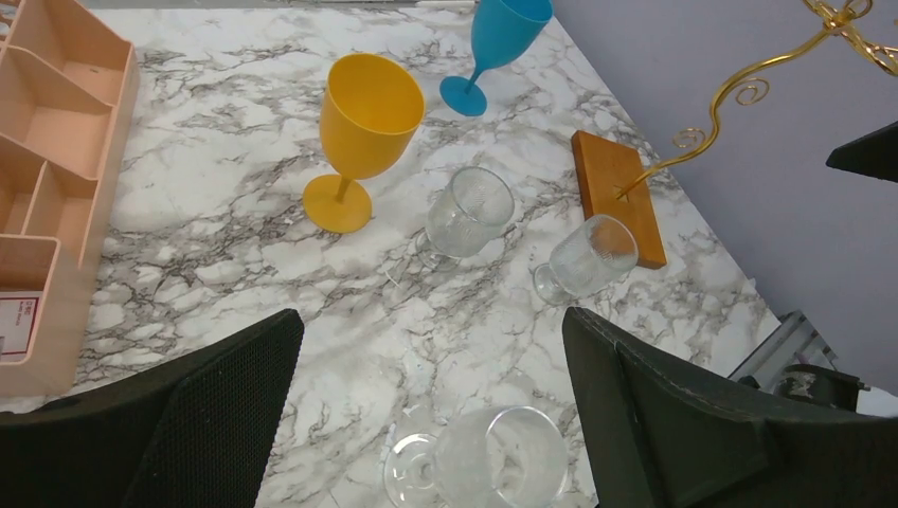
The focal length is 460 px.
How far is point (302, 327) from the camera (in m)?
0.152
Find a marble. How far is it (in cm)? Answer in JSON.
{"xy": [431, 346], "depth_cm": 46.9}
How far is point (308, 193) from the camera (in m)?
0.487
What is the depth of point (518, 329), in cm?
52.2
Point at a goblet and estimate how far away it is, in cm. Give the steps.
Pixel: (372, 103)
Opposite edges: (320, 135), (402, 154)
Apparent size = sqrt((402 - 320)**2 + (154 - 135)**2) = 84 px
Actual size ~ 6.9 cm
Depth = focal length * actual size / apparent size = 460 * 6.9 / 84 = 37.8 cm
